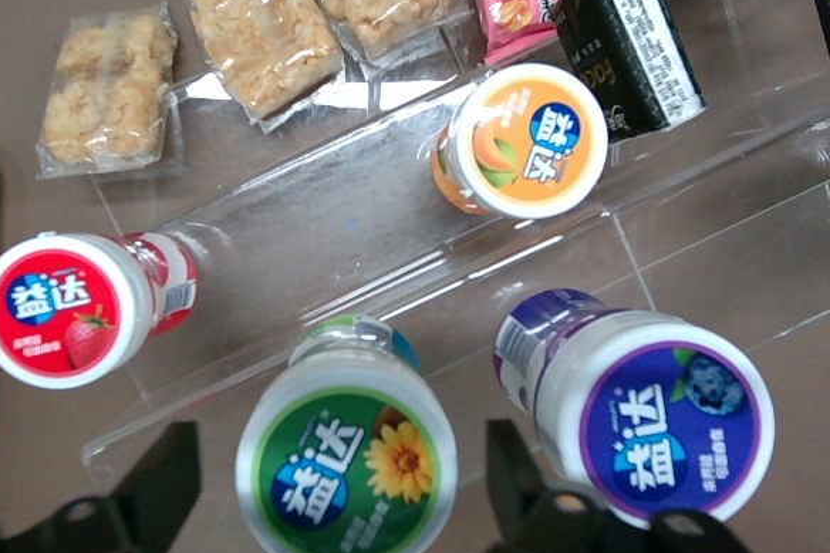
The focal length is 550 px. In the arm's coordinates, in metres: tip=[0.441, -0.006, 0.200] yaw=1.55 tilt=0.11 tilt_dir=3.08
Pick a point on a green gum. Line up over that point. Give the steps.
Green gum: pixel (346, 462)
Going straight down, the gripper lands at: (347, 430)
Offset right in the picture ≈ 0.002 m
Offset up in the picture ≈ 0.000 m
Picture right, in the arm's axes = (cos(yaw), sin(yaw)) = (cos(1.55), sin(1.55)) = (0.021, 1.000)
Picture up, in the arm's axes = (-sin(yaw), cos(yaw)) = (-1.000, 0.021)
Move = offset right · picture right + offset up · picture up = 0.002 · (0.021, 1.000) + 0.000 · (-1.000, 0.021) = (0.000, 0.002) m
New position = tip + move = (0.441, -0.006) + (0.000, 0.002) = (0.441, -0.004) m
Length of the move = √(0.000² + 0.002²) = 0.002 m
Lined up before moving (within 0.02 m)? 0.002 < 0.02, so yes
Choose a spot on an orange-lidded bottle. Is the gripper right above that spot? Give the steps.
Orange-lidded bottle: pixel (523, 140)
Going straight down, the gripper lands at: (347, 430)
Offset right in the picture ≈ 0.061 m
Offset up in the picture ≈ 0.087 m
Picture right, in the arm's axes = (cos(yaw), sin(yaw)) = (cos(1.55), sin(1.55)) = (0.021, 1.000)
Picture up, in the arm's axes = (-sin(yaw), cos(yaw)) = (-1.000, 0.021)
Move = offset right · picture right + offset up · picture up = 0.061 · (0.021, 1.000) + 0.087 · (-1.000, 0.021) = (-0.086, 0.063) m
New position = tip + move = (0.441, -0.006) + (-0.086, 0.063) = (0.355, 0.057) m
Length of the move = √((-0.086)² + 0.063²) = 0.107 m
Lined up (within 0.02 m)? 0.107 ≥ 0.02, so no
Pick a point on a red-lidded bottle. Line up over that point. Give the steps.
Red-lidded bottle: pixel (64, 310)
Going straight down, the gripper lands at: (347, 430)
Offset right in the picture ≈ -0.100 m
Offset up in the picture ≈ 0.031 m
Picture right, in the arm's axes = (cos(yaw), sin(yaw)) = (cos(1.55), sin(1.55)) = (0.021, 1.000)
Picture up, in the arm's axes = (-sin(yaw), cos(yaw)) = (-1.000, 0.021)
Move = offset right · picture right + offset up · picture up = -0.100 · (0.021, 1.000) + 0.031 · (-1.000, 0.021) = (-0.033, -0.099) m
New position = tip + move = (0.441, -0.006) + (-0.033, -0.099) = (0.408, -0.105) m
Length of the move = √((-0.033)² + (-0.099)²) = 0.104 m
Lined up before moving (within 0.02 m)? 0.104 ≥ 0.02, so no
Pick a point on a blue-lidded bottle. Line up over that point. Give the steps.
Blue-lidded bottle: pixel (655, 417)
Going straight down, the gripper lands at: (347, 430)
Offset right in the picture ≈ 0.077 m
Offset up in the picture ≈ 0.010 m
Picture right, in the arm's axes = (cos(yaw), sin(yaw)) = (cos(1.55), sin(1.55)) = (0.021, 1.000)
Picture up, in the arm's axes = (-sin(yaw), cos(yaw)) = (-1.000, 0.021)
Move = offset right · picture right + offset up · picture up = 0.077 · (0.021, 1.000) + 0.010 · (-1.000, 0.021) = (-0.008, 0.077) m
New position = tip + move = (0.441, -0.006) + (-0.008, 0.077) = (0.433, 0.071) m
Length of the move = √((-0.008)² + 0.077²) = 0.077 m
Lined up before moving (within 0.02 m)? 0.077 ≥ 0.02, so no
